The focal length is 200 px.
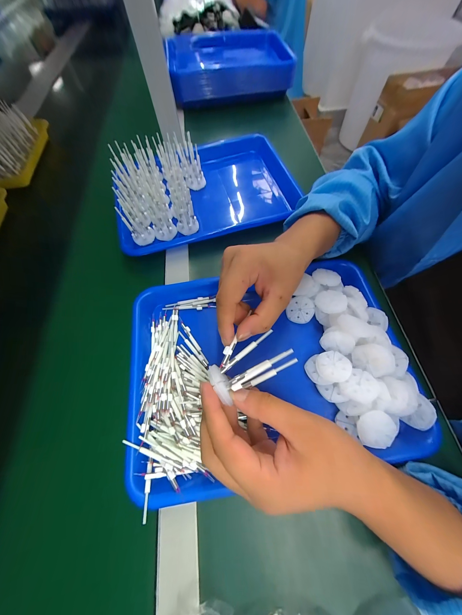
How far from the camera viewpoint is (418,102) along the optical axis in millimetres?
1124

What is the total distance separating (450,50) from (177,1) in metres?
1.597

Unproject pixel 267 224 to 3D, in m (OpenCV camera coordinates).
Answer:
(0.064, -0.146, 0.360)

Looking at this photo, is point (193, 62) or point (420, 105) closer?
point (193, 62)

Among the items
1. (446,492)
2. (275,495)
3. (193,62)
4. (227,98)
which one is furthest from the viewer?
(193,62)

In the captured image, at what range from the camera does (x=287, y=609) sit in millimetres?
183

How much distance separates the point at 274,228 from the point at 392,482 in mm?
351

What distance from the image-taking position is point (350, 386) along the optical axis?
0.750 feet

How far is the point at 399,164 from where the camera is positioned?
26.0 centimetres

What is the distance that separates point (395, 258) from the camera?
0.937 ft

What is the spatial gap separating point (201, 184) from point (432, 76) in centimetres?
173.0

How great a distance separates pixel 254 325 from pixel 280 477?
11.5 centimetres

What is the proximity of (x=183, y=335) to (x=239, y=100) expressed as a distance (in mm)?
661

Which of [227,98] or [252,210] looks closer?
[252,210]

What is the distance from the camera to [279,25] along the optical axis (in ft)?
3.757

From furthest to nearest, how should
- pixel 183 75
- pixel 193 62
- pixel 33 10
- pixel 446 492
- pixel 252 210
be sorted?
1. pixel 33 10
2. pixel 193 62
3. pixel 183 75
4. pixel 252 210
5. pixel 446 492

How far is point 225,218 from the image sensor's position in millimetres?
390

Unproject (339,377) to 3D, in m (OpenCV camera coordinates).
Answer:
(0.124, 0.080, 0.234)

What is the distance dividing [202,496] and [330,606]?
0.149 meters

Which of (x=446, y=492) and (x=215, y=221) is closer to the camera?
(x=446, y=492)

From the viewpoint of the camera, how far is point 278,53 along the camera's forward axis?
0.654m

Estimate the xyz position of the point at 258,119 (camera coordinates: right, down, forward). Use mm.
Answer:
(76, -517, 563)

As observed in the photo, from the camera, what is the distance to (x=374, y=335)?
0.242m
